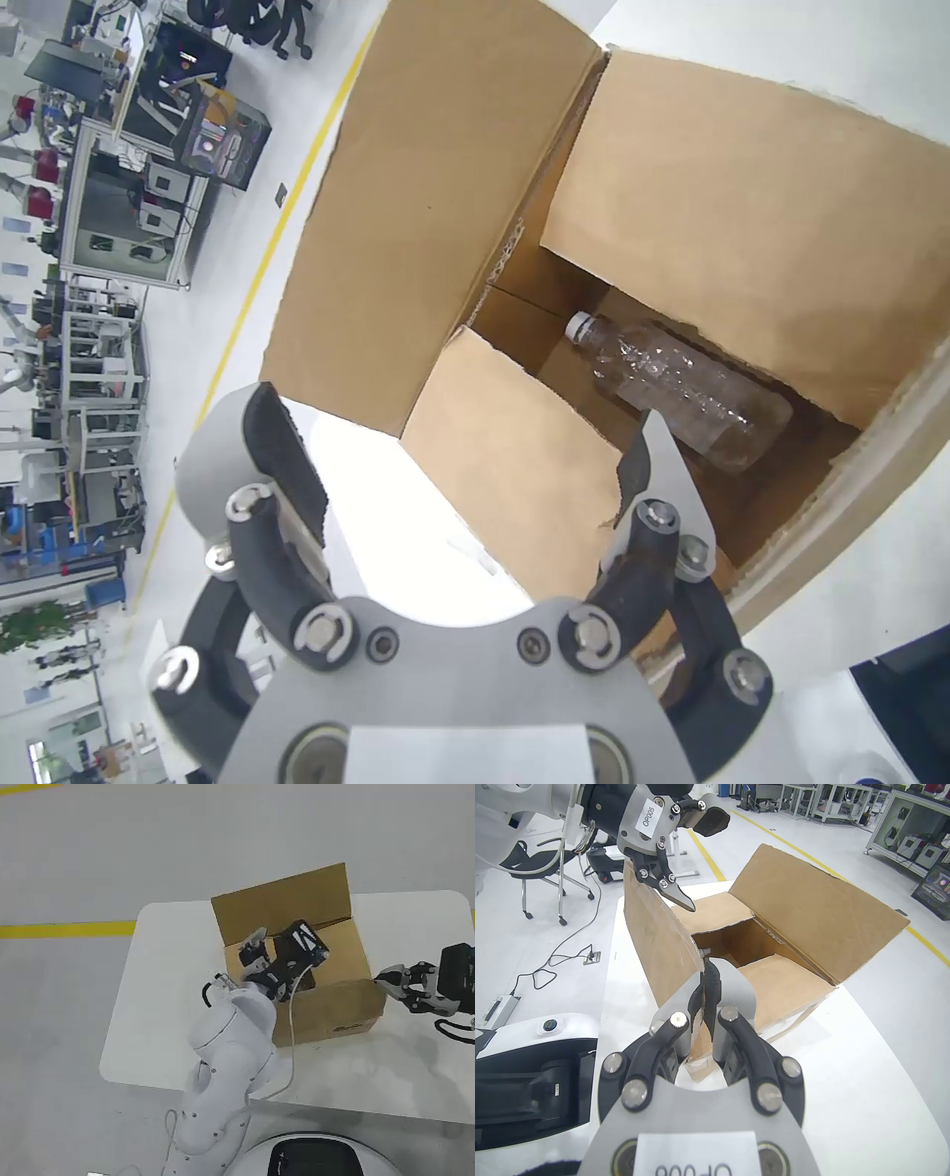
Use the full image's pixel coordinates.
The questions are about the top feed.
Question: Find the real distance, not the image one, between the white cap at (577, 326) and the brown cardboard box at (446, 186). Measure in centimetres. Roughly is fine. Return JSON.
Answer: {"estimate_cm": 17}

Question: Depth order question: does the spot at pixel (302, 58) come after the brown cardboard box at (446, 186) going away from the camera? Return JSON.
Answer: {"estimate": true}

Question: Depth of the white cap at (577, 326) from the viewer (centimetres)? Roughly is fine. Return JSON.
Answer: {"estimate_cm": 33}

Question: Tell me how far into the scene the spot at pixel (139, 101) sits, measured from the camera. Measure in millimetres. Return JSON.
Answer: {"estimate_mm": 1877}

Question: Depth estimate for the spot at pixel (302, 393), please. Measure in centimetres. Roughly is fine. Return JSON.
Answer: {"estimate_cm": 27}

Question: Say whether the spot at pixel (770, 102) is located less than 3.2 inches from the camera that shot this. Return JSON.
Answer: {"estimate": false}

